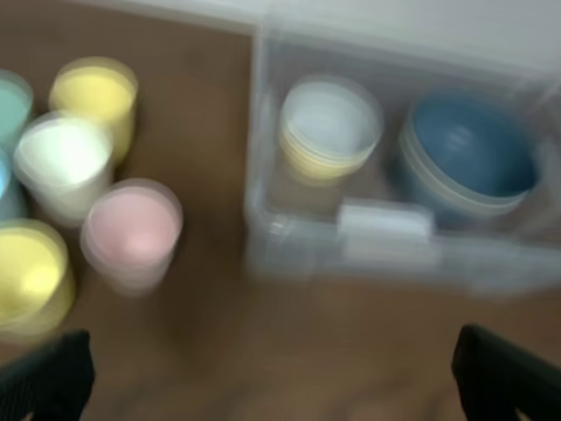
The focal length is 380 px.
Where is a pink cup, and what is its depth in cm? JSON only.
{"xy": [131, 229], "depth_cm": 37.6}
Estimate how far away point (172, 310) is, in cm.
37.3
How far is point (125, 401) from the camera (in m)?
0.327
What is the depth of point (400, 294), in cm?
43.3
